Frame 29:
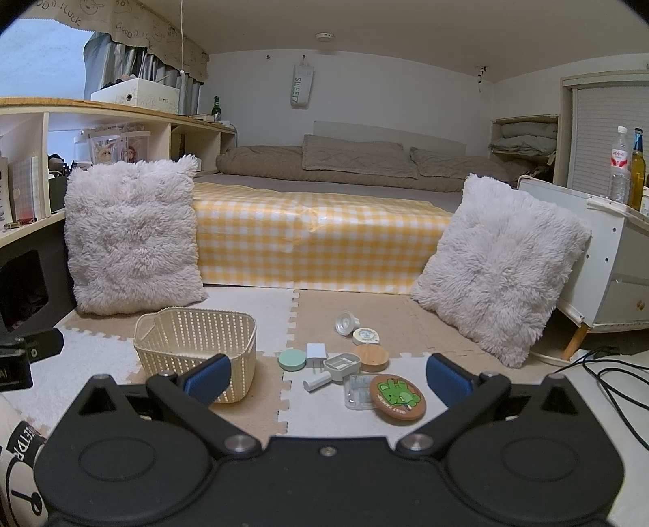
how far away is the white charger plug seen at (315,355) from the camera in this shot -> around 526 mm
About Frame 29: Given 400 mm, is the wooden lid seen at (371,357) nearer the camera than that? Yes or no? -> no
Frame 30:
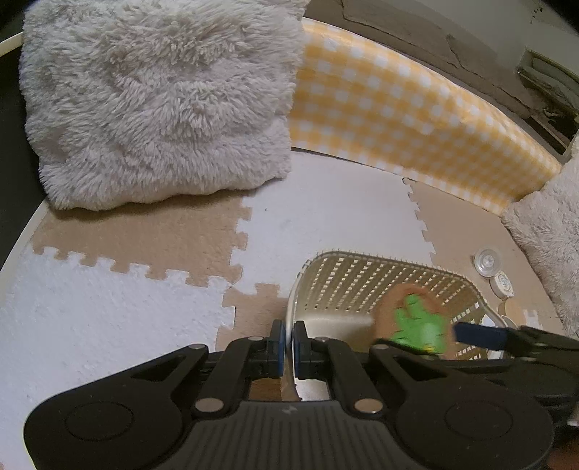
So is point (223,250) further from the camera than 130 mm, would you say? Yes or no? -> yes
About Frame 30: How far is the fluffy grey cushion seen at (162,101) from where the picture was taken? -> around 214 mm
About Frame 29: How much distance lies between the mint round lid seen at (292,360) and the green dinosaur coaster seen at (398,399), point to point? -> around 199 mm
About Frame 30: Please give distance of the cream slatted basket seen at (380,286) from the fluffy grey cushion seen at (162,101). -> around 279 mm
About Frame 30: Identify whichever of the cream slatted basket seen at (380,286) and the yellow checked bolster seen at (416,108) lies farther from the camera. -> the yellow checked bolster
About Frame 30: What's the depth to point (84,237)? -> around 267 mm
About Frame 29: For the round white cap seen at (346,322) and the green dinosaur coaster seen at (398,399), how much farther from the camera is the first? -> around 204 mm
